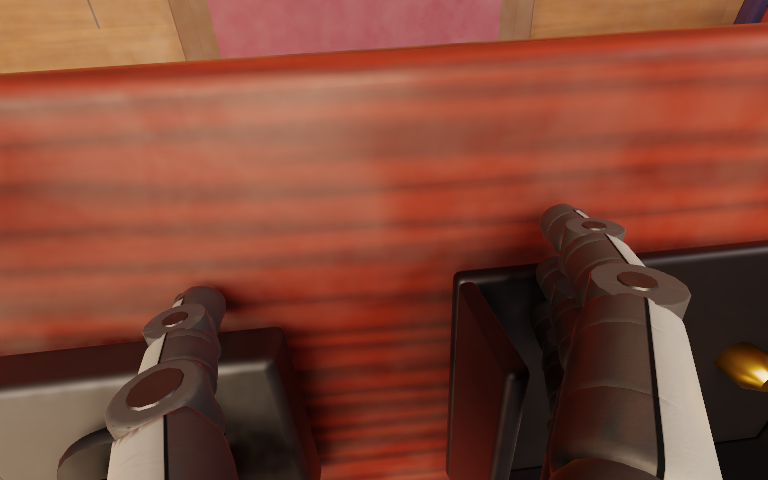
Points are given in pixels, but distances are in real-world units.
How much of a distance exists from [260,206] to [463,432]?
0.14m

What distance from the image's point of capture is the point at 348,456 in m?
0.20

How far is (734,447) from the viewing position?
206 mm

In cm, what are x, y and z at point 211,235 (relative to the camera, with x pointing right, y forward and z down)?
(-7.0, 12.7, -0.2)

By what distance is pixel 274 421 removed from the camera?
142mm

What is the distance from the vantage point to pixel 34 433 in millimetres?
133

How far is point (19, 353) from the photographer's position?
5.67 inches

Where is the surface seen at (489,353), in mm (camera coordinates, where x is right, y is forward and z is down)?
(35, 104, 38)

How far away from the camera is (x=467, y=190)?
0.13 m

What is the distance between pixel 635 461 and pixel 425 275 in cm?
10.9

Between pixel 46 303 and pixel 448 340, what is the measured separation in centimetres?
18.4

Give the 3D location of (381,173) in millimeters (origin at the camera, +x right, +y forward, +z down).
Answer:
(-1, 122, -26)

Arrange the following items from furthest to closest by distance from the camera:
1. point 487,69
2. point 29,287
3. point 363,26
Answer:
1. point 363,26
2. point 29,287
3. point 487,69

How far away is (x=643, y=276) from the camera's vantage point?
69 millimetres

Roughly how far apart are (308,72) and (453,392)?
166 millimetres

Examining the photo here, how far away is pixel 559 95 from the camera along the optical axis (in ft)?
0.38

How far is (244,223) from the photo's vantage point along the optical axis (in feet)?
0.41

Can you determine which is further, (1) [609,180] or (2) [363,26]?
(2) [363,26]

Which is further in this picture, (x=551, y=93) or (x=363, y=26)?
(x=363, y=26)

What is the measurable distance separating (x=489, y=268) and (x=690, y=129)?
0.314ft

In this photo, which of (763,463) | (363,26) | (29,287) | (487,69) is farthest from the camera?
(363,26)

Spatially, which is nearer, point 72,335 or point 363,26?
point 72,335

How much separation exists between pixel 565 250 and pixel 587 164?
0.175 feet
